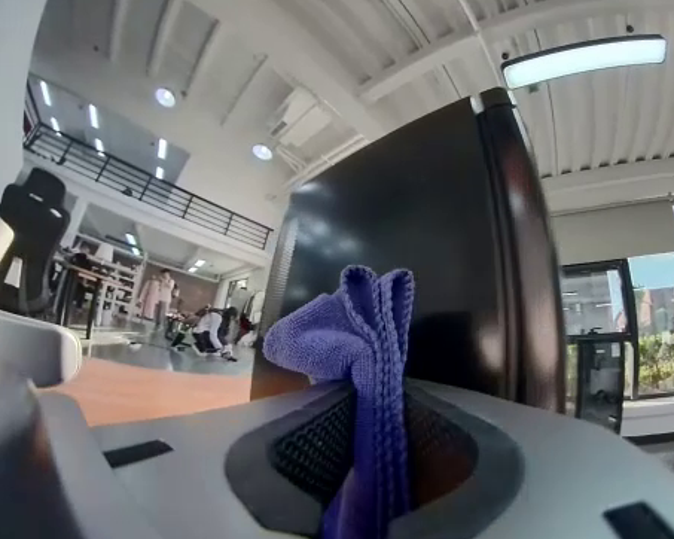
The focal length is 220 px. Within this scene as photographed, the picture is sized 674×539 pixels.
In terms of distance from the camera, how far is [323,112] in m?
4.474

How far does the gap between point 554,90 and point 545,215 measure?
2.292 m

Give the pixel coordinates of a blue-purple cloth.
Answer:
[368, 377]

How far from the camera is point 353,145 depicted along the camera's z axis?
4.740m

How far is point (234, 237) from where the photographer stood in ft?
21.601

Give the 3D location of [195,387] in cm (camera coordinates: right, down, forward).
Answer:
(-46.6, 37.2, 63.8)

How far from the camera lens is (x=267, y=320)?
0.339 m

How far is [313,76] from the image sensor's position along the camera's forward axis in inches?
54.23

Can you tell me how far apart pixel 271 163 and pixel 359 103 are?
6.239 meters

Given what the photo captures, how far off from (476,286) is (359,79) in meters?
2.124

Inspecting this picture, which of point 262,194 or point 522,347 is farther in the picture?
point 262,194

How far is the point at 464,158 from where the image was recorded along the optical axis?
158mm

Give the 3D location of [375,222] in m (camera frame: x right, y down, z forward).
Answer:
(0.038, -0.047, 0.218)

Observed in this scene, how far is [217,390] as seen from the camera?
68.2cm

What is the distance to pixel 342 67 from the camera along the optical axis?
4.719ft

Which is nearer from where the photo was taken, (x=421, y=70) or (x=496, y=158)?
(x=496, y=158)

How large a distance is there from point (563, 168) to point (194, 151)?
792.5 centimetres
